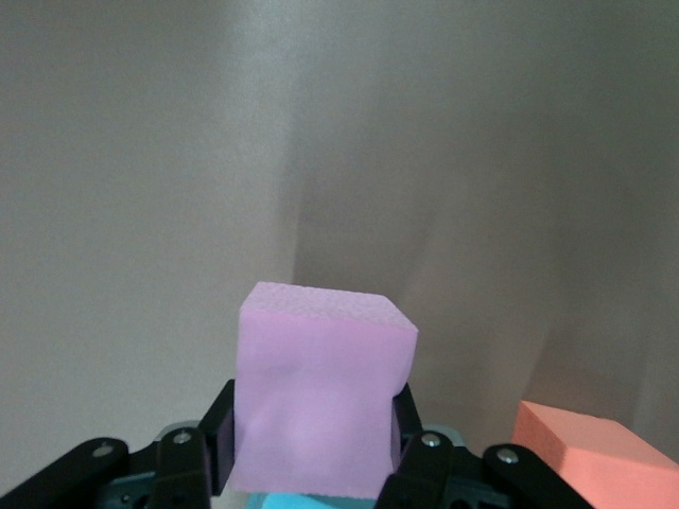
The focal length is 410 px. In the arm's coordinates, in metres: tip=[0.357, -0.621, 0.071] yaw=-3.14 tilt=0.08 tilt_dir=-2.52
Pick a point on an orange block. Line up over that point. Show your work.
Orange block: pixel (611, 467)
Spot straight below the gripper: (317, 414)
Gap right in the image ≈ 0.142 m
Gap up in the image ≈ -0.043 m
Image right, in the arm's axes = (cos(yaw), sin(yaw)) = (cos(-3.14), sin(-3.14)) = (-1.000, -0.002)
Image up, in the arm's axes = (-sin(yaw), cos(yaw)) = (0.002, -1.000)
Move = gap right × image right + gap up × image up = 0.142 × (-1.000, -0.002) + (-0.043) × (0.002, -1.000) = (-0.142, 0.043) m
Goal = tip + move = (0.357, -0.621) + (-0.142, 0.043) = (0.215, -0.578) m
Length of the move = √((-0.142)² + 0.043²) = 0.148 m
Lined up already (within 0.02 m)? 0.148 ≥ 0.02, so no
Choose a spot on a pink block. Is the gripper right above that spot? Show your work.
Pink block: pixel (324, 361)
Spot straight below the gripper: (317, 414)
Gap right in the image ≈ 0.003 m
Gap up in the image ≈ 0.031 m
Image right, in the arm's axes = (cos(yaw), sin(yaw)) = (cos(-3.14), sin(-3.14)) = (-1.000, -0.002)
Image up, in the arm's axes = (-sin(yaw), cos(yaw)) = (0.002, -1.000)
Move = gap right × image right + gap up × image up = 0.003 × (-1.000, -0.002) + 0.031 × (0.002, -1.000) = (-0.003, -0.031) m
Goal = tip + move = (0.357, -0.621) + (-0.003, -0.031) = (0.354, -0.652) m
Length of the move = √((-0.003)² + (-0.031)²) = 0.031 m
Lined up (within 0.02 m)? 0.031 ≥ 0.02, so no
